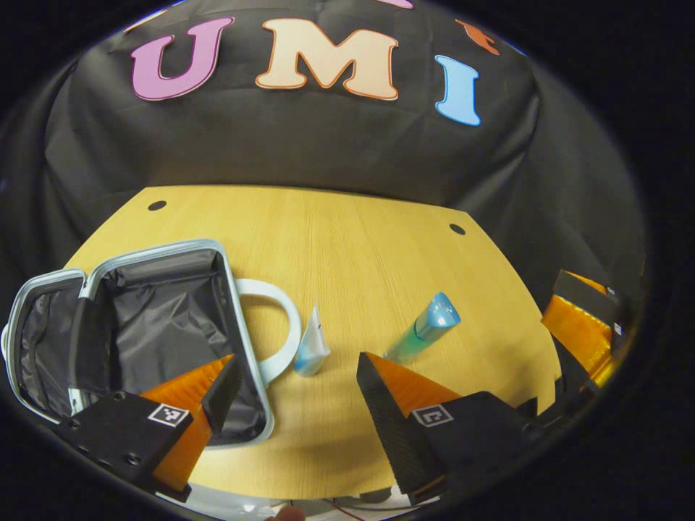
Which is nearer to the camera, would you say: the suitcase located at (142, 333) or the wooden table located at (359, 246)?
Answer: The suitcase.
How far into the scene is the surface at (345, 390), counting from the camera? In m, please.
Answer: 0.230 m.
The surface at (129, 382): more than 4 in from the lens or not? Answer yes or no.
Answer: Yes.
